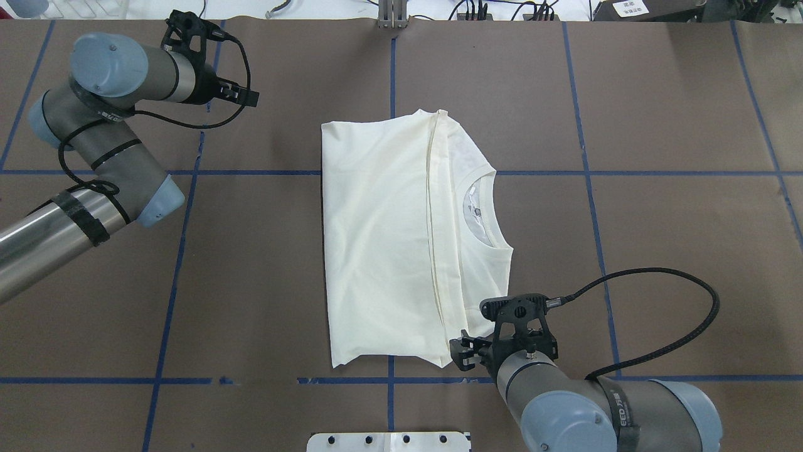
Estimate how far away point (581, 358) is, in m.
0.77
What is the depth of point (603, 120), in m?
0.94
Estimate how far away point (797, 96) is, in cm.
97.6
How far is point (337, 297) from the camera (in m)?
0.79
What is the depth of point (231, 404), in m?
0.74
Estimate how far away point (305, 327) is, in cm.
78.8
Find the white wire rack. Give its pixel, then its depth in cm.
(56, 9), 115.8 cm
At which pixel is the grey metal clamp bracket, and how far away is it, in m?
(392, 14), 0.991 m
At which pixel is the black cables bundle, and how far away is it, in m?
(542, 10), 1.124 m
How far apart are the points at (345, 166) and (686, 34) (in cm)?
86.1
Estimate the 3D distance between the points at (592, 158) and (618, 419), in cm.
61.1
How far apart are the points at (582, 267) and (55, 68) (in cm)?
120.5
